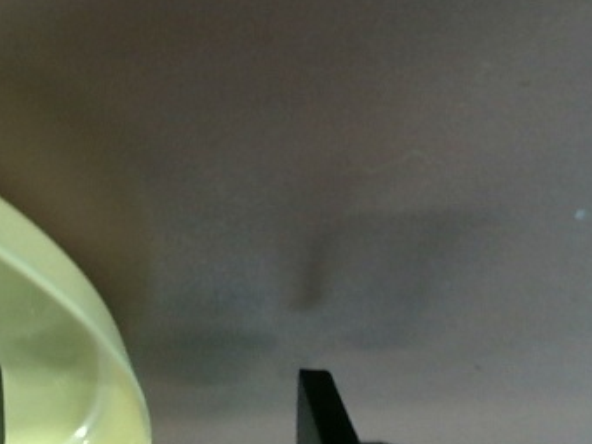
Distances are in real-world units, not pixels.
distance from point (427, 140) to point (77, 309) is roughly 6.8 cm
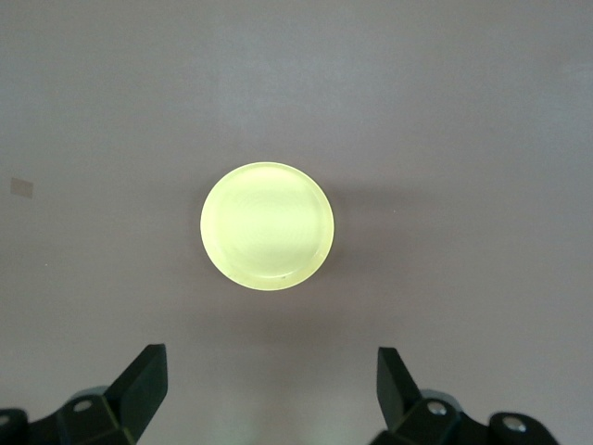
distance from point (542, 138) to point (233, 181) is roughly 42.7 cm
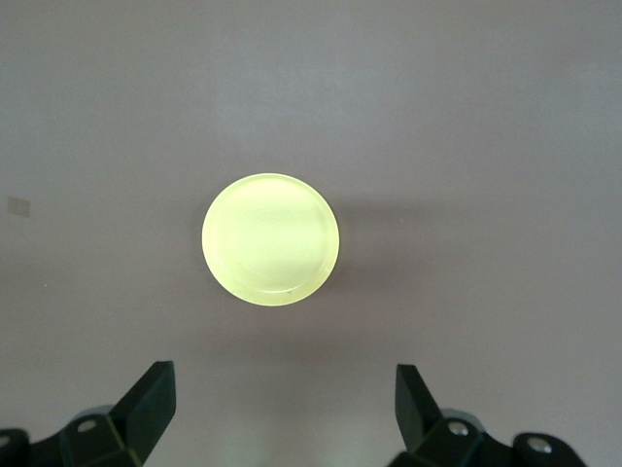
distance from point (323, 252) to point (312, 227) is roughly 3.9 cm
